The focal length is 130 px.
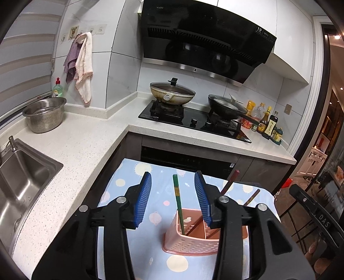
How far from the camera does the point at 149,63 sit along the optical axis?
100.7cm

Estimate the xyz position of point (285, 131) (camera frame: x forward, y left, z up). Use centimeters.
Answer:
(93.0, -108.9, 7.8)

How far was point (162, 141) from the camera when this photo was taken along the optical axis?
0.70 metres

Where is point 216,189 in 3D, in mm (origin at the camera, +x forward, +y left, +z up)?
(90, -33, -37)

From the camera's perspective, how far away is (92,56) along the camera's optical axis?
477 mm

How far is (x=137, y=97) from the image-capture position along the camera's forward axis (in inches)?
44.40

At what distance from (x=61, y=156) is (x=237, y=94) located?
135.0 cm

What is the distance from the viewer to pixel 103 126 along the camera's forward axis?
0.58m

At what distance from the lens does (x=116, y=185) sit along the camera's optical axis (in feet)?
1.27

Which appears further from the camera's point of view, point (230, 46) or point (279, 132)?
point (279, 132)

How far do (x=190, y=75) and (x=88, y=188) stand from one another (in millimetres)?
1091

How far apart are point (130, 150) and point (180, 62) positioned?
2.520 ft

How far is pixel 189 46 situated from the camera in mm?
793

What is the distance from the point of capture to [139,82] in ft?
3.60

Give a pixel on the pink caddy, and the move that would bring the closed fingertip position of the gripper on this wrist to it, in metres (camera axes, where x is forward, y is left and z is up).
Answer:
(189,243), offset (0.061, -0.032, -0.160)

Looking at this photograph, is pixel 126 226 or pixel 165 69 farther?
pixel 165 69

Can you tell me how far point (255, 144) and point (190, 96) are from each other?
0.56 metres
